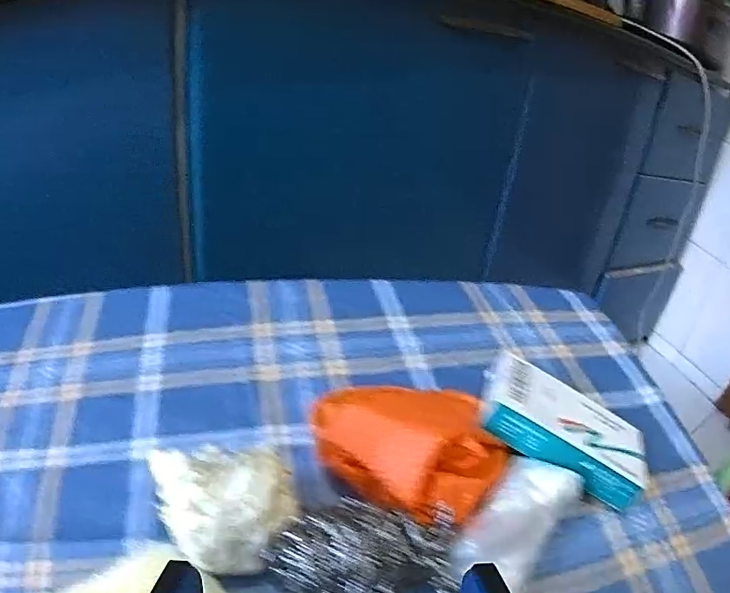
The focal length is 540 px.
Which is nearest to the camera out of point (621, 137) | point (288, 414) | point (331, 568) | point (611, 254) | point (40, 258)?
point (331, 568)

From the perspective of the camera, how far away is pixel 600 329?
373mm

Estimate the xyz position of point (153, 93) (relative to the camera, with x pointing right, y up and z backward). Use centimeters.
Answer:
(-19.3, 20.5, -46.4)

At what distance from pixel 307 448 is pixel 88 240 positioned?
382mm

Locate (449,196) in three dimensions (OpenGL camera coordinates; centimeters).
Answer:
(11.6, 14.2, -73.8)

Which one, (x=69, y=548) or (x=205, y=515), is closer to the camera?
(x=205, y=515)

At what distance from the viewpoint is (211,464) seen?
0.554 ft

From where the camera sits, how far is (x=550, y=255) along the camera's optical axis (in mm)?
947

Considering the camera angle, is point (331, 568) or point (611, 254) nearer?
point (331, 568)

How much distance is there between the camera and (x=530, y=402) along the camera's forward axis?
239 mm

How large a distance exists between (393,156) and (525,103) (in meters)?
0.23

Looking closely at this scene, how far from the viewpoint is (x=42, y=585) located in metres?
0.17

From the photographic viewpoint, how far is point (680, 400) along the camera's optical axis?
122.3 centimetres

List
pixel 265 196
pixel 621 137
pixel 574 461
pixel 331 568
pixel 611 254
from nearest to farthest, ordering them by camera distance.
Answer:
pixel 331 568
pixel 574 461
pixel 265 196
pixel 621 137
pixel 611 254

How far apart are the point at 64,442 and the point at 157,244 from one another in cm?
34.7

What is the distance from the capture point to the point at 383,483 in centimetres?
20.2

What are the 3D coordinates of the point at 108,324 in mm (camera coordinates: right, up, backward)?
(-163, -11, -318)

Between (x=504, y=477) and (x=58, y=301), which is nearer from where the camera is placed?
(x=504, y=477)

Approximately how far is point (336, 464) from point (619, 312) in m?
1.18

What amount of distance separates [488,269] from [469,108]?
0.963ft

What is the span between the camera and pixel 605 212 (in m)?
0.97

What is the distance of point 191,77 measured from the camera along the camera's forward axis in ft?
1.56

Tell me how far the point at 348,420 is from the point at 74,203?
1.313ft
